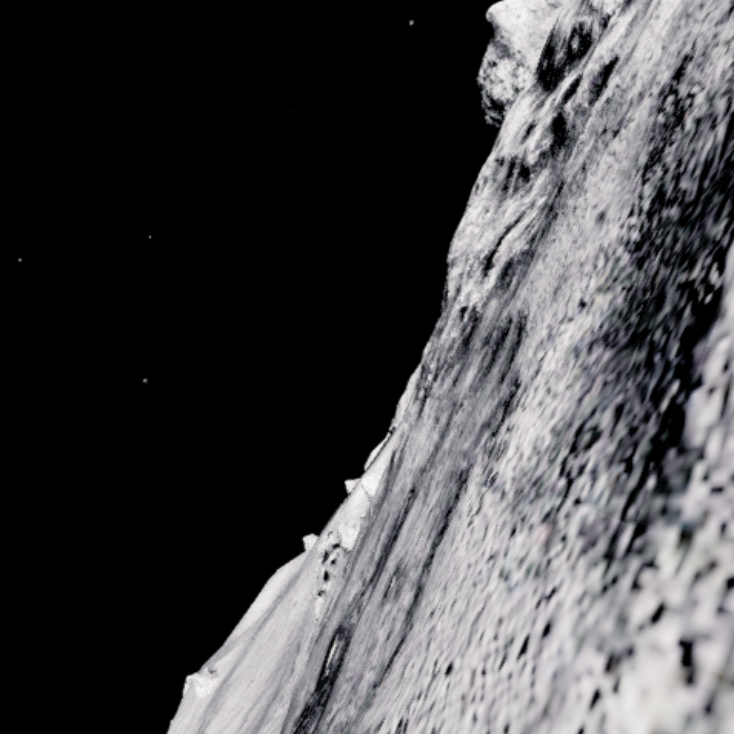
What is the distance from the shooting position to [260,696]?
43.9 m

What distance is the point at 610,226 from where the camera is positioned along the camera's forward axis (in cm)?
172

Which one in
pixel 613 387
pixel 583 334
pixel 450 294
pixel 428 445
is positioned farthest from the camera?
pixel 450 294

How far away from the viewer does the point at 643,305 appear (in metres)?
1.20

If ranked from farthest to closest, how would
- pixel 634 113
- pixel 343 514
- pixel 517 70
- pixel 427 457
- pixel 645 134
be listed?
pixel 343 514 → pixel 517 70 → pixel 427 457 → pixel 634 113 → pixel 645 134

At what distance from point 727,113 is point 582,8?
6.81 meters

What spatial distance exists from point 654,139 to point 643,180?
0.25 m

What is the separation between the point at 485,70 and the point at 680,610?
13.1 metres

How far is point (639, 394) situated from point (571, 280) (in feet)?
3.30

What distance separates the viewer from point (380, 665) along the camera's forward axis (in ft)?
5.92

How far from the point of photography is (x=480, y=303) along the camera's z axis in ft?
16.1

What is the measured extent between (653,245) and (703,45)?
0.89 metres

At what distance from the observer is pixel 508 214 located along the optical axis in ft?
19.2

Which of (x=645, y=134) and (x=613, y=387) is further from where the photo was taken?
(x=645, y=134)

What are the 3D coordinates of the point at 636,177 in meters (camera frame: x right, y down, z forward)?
(0.92, -0.66, 1.72)

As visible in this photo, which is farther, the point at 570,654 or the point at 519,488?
the point at 519,488

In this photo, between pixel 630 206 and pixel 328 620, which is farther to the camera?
pixel 328 620

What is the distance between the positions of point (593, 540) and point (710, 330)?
15.1 inches

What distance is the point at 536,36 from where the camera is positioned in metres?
10.2

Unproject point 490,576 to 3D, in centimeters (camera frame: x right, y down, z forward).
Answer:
(28, 47, 121)

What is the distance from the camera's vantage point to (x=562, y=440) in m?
1.25

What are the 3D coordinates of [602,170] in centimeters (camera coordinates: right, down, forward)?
(110, -94, 234)

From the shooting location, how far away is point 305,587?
5339 cm
